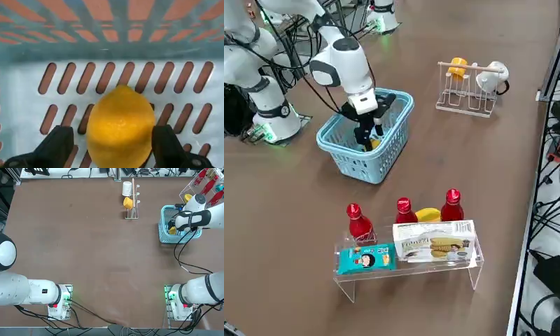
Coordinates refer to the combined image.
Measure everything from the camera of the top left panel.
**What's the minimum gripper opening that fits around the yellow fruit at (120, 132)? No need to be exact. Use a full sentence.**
The yellow fruit at (120, 132) measures 3 inches across.

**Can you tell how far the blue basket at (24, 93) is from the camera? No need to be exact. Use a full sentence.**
In camera coordinates, the blue basket at (24, 93) has a depth of 8 inches.

